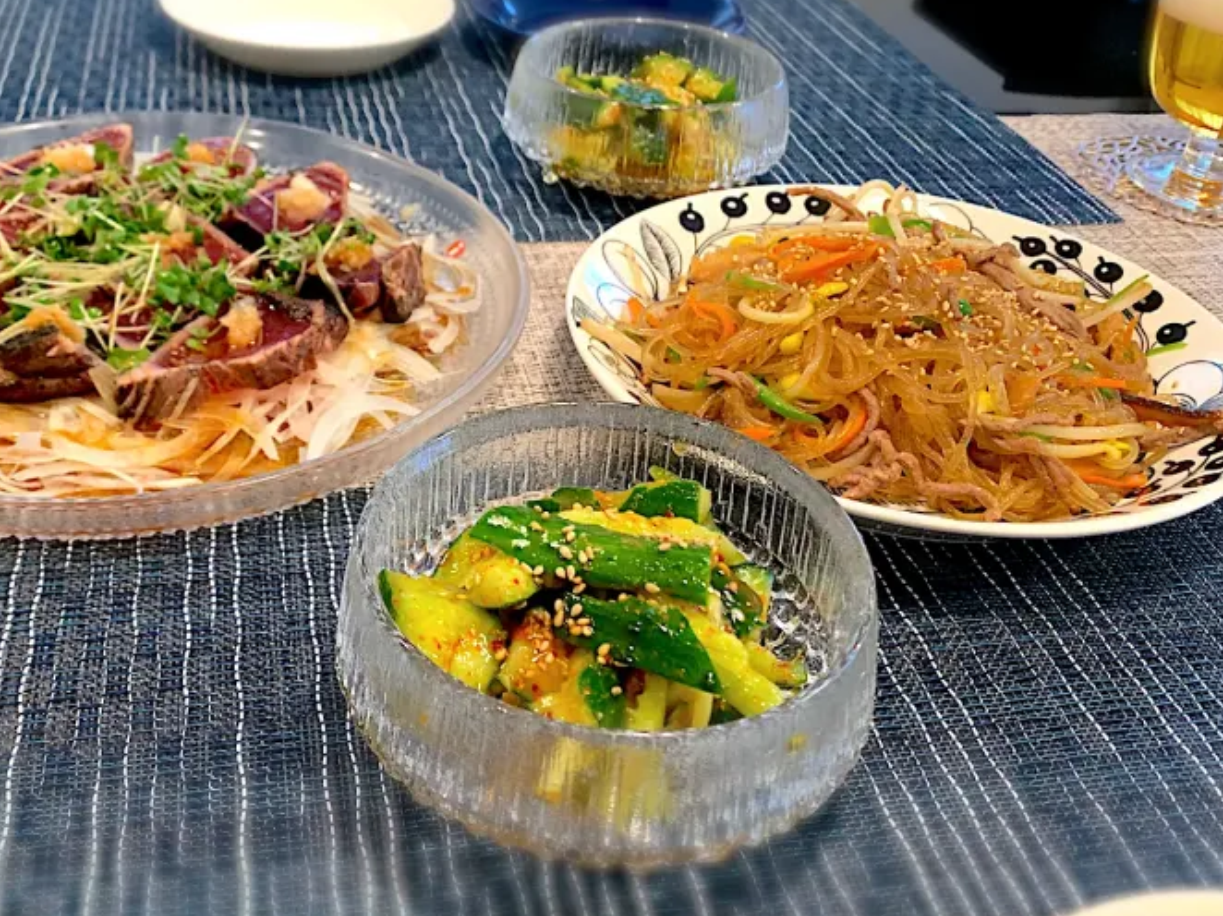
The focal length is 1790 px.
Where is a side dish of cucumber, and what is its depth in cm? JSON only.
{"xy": [601, 612], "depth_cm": 41.4}
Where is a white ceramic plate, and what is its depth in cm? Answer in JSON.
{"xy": [1161, 329], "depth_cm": 56.7}
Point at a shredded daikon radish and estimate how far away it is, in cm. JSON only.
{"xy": [78, 423], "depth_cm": 51.1}
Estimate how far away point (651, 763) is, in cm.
38.5
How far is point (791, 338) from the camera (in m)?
0.532
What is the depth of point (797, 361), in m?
0.529
